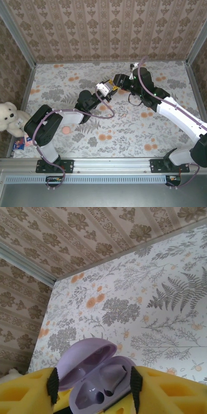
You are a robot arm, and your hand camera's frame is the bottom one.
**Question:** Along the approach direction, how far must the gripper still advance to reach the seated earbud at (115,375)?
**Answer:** 0.6 centimetres

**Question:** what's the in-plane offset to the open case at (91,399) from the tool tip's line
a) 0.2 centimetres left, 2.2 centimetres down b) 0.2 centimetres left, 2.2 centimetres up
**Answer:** a) 0.2 centimetres left, 2.2 centimetres down

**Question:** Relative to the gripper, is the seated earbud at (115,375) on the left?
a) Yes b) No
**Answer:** b) No

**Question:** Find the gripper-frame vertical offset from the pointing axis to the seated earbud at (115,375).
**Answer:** 0.7 centimetres down

